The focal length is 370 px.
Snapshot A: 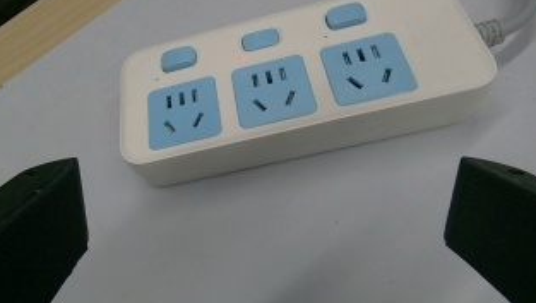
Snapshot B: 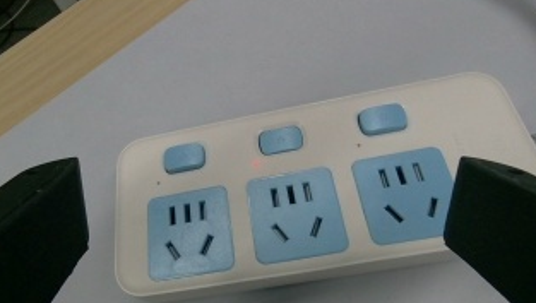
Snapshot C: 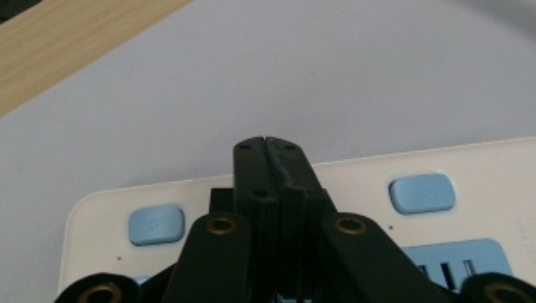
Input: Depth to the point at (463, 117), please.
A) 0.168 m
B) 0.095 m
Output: A) 0.168 m
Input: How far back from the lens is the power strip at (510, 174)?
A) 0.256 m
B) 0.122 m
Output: B) 0.122 m
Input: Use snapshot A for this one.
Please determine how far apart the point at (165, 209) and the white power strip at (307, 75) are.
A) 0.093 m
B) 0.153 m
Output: A) 0.093 m
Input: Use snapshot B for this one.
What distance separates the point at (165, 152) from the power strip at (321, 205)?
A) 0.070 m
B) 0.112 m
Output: A) 0.070 m
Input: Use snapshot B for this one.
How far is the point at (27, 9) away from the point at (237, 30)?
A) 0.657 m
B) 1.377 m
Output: B) 1.377 m
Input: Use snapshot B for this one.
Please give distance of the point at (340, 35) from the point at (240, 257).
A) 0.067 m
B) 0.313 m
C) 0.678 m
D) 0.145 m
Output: D) 0.145 m
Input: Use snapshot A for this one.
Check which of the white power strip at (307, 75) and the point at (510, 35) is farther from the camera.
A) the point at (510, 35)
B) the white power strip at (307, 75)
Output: A) the point at (510, 35)
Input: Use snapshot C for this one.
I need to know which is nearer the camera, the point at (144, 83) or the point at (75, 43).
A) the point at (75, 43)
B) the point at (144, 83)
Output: B) the point at (144, 83)
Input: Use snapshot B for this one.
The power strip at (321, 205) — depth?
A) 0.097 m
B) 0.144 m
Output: B) 0.144 m
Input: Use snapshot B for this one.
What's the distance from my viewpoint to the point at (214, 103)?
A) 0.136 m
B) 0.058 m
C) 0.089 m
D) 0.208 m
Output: D) 0.208 m
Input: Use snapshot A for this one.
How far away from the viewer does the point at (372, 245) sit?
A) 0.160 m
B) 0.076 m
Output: A) 0.160 m
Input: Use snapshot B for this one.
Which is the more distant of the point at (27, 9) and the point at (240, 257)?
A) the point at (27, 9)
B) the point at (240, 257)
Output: A) the point at (27, 9)
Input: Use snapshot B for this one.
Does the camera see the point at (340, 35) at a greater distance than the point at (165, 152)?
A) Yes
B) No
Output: A) Yes
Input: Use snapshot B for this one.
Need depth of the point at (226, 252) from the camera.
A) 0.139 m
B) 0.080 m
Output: A) 0.139 m
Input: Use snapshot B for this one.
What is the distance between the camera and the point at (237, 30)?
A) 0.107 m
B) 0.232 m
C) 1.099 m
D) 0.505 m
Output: B) 0.232 m
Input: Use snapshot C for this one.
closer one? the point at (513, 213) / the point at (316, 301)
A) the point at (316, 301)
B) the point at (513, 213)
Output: A) the point at (316, 301)
